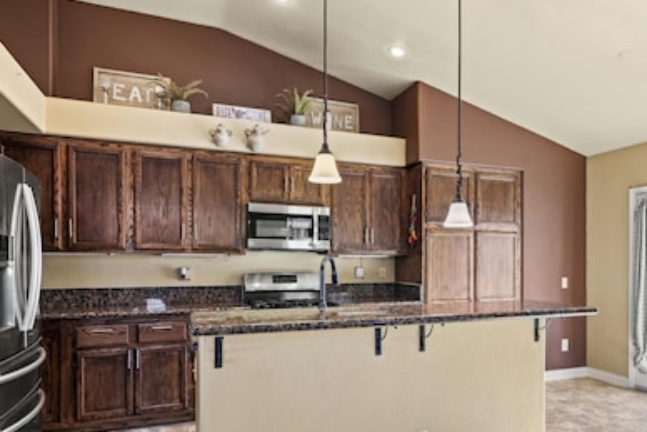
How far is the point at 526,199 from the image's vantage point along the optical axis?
197 inches

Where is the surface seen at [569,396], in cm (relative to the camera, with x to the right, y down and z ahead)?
(243, 178, 428)

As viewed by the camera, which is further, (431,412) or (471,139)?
(471,139)

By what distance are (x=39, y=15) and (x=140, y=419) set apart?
340 centimetres

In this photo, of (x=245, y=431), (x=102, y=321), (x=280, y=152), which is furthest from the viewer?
(x=280, y=152)

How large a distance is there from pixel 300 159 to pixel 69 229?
79.2 inches

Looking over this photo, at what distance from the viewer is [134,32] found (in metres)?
4.76

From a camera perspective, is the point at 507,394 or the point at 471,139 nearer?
the point at 507,394

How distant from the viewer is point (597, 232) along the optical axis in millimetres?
5046

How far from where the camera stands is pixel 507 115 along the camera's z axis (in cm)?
492

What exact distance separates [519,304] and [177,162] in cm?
305

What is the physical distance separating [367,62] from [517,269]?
8.63 feet

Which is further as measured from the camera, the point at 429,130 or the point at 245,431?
the point at 429,130

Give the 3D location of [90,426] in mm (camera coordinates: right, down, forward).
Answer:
(-1793, 1649, 3731)

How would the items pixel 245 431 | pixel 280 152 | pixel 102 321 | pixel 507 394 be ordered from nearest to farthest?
pixel 245 431 < pixel 507 394 < pixel 102 321 < pixel 280 152

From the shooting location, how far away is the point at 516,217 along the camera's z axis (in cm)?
494

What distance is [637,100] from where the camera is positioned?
400 cm

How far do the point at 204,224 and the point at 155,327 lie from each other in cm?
97

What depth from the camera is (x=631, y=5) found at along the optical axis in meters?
3.05

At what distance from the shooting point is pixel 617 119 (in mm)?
4364

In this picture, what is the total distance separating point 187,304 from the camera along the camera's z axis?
450 centimetres

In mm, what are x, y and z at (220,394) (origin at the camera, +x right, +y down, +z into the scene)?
(-446, 795, 2075)

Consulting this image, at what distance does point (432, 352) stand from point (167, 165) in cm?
289
